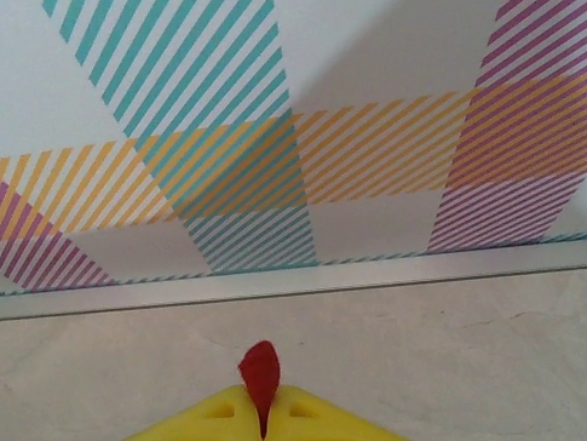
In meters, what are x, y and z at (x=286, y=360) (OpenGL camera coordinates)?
(-0.006, -0.103, -0.347)

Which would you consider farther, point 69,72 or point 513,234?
point 513,234

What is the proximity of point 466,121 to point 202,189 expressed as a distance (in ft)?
0.50

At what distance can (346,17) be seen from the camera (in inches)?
7.63

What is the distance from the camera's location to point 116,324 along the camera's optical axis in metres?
0.37

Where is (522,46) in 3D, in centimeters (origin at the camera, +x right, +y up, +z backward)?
(9.9, 7.5, -21.6)

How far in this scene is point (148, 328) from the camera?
1.209 ft

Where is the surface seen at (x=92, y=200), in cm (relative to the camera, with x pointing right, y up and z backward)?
(-12.7, 1.3, -29.3)

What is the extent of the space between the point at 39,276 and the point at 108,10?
283mm

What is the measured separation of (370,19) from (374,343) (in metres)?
0.23

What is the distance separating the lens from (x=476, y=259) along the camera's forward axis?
0.38 metres

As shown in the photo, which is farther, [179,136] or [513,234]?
[513,234]

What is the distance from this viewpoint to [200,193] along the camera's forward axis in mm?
295

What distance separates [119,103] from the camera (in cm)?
22.3

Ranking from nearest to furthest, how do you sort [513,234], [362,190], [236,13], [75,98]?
1. [236,13]
2. [75,98]
3. [362,190]
4. [513,234]

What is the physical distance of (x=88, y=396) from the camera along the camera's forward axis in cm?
34.7

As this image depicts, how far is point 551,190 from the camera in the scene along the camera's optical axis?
32.4 cm

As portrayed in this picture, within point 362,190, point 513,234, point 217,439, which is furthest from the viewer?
point 513,234

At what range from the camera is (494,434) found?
31.2 centimetres

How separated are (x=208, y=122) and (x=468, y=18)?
125 millimetres

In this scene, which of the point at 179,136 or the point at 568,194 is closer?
the point at 179,136

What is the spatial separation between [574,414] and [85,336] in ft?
1.16

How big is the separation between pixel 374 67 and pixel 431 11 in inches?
1.28
